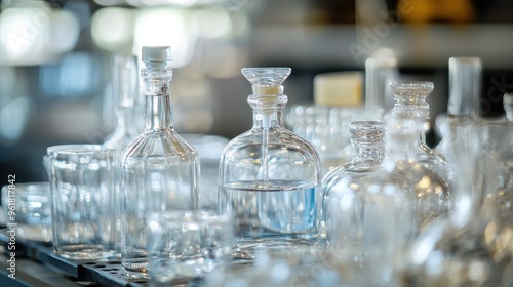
- In the actual world, the empty glass container at (422, 155) is how far from the transparent glassware at (154, 163)? I need it in m. No need to be exact. Return JSON.
- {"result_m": 0.2}
- how long is the thing, the tall glass tumbler at (81, 200)
I need it in m. No need to be exact. Return JSON.
- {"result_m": 0.1}
- Measure longest side of the transparent glassware at (154, 163). I need it in m. No need to be exact. Return JSON.
- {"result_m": 0.2}
- Would you say the tall glass tumbler at (81, 200) is wider than 0.1 metres? Return JSON.
- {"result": false}
- What depth would a depth sensor at the camera report for the empty glass container at (422, 155)? I need it in m. No need to be exact. Return JSON.
- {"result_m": 1.4}
